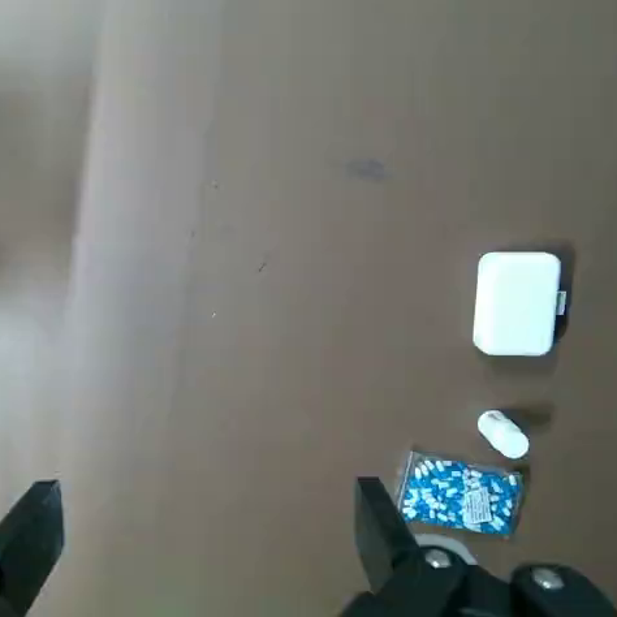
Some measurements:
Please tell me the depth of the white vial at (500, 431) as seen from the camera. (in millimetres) 537
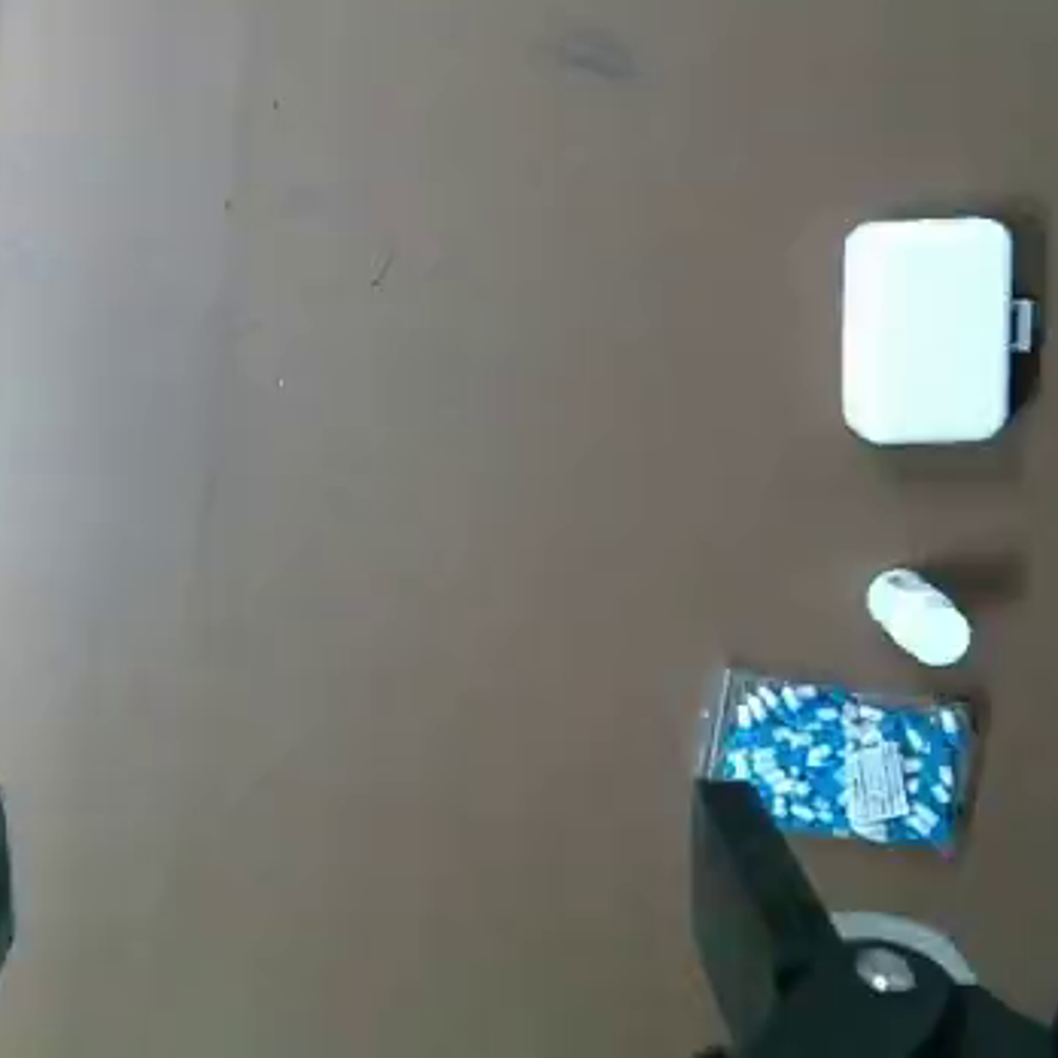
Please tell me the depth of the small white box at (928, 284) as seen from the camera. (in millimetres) 561
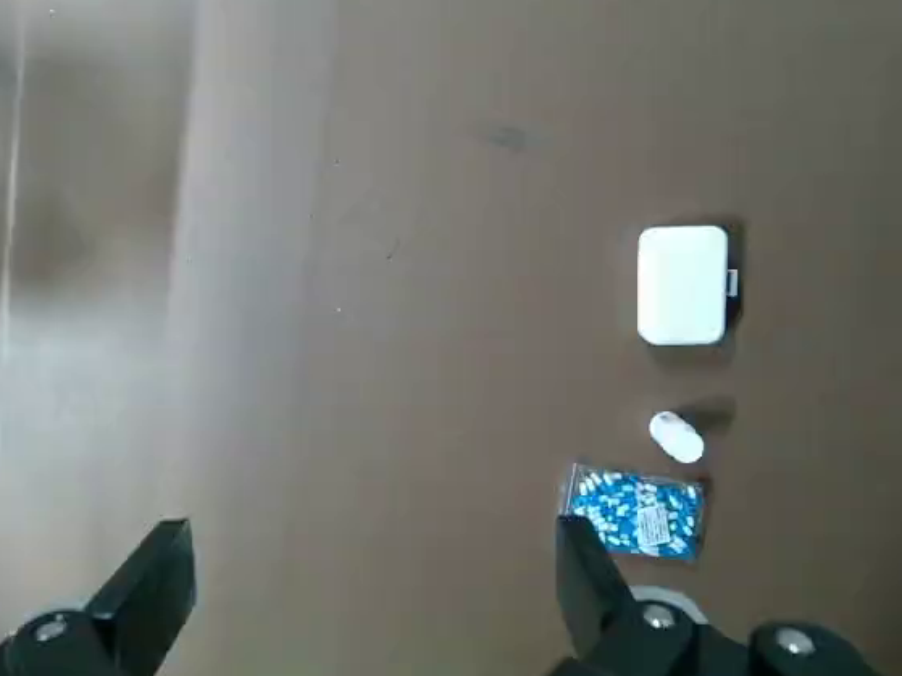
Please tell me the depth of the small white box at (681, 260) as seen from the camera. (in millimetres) 562
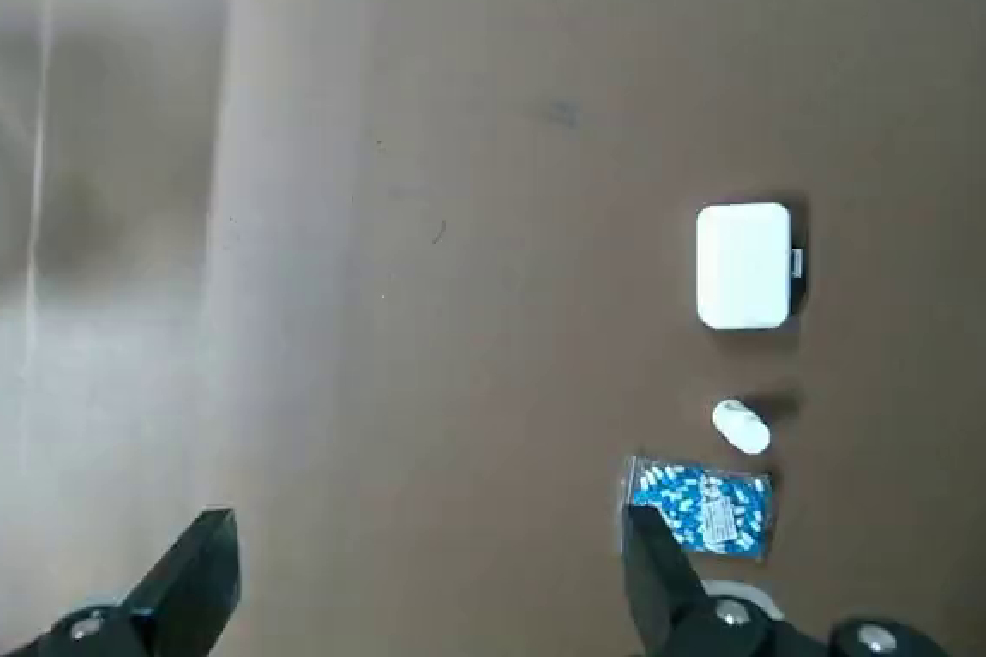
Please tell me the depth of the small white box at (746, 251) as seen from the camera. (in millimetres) 568
